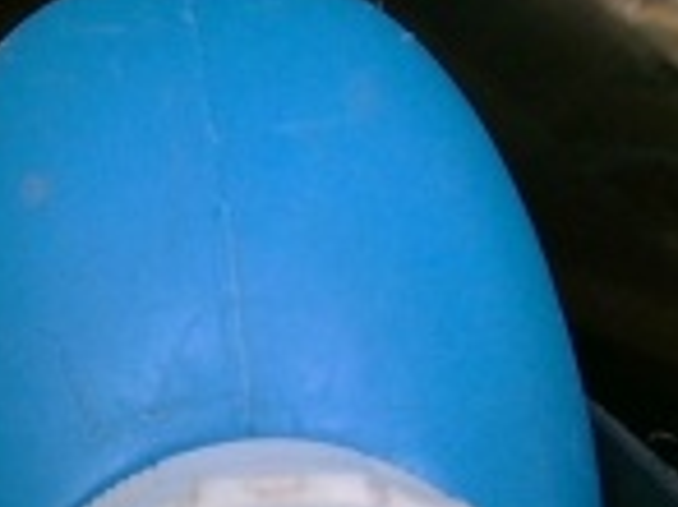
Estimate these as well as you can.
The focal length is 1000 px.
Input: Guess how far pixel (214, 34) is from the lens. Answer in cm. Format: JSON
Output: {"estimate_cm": 9.7}
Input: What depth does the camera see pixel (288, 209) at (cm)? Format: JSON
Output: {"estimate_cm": 8.6}
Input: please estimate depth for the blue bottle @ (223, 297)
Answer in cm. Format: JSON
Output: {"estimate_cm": 8.0}
